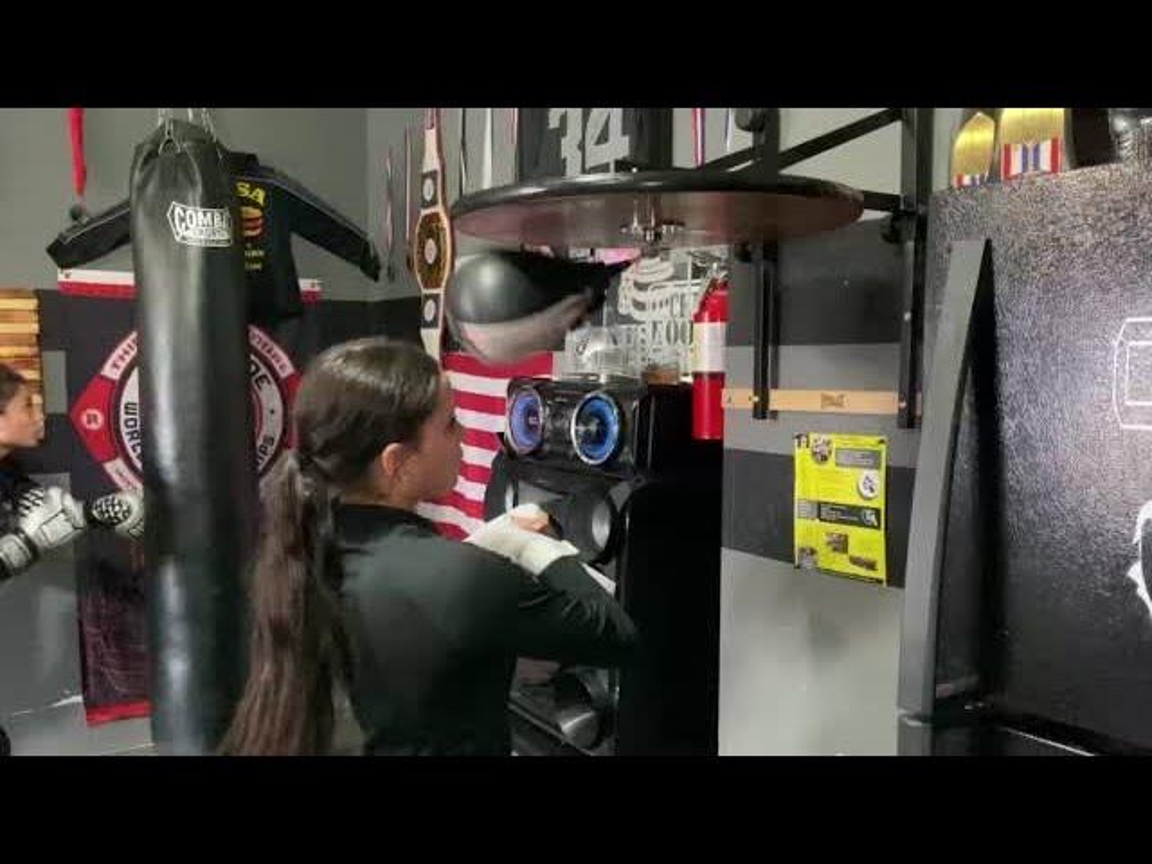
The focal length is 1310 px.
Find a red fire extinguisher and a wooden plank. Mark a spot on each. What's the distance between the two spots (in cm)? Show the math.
Red fire extinguisher: at (708, 360), depth ≈ 368.9 cm
Wooden plank: at (818, 400), depth ≈ 341.9 cm
Gap across the image ≈ 28.5 cm
Depth gap = 368.9 - 341.9 = 27.0 cm
Distance = sqrt(gap across the image^2 + depth gap^2) = sqrt(28.5^2 + 27.0^2) = 39.3 cm
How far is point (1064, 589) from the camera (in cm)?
233.6
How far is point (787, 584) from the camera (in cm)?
357.2
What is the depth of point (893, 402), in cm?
323.3
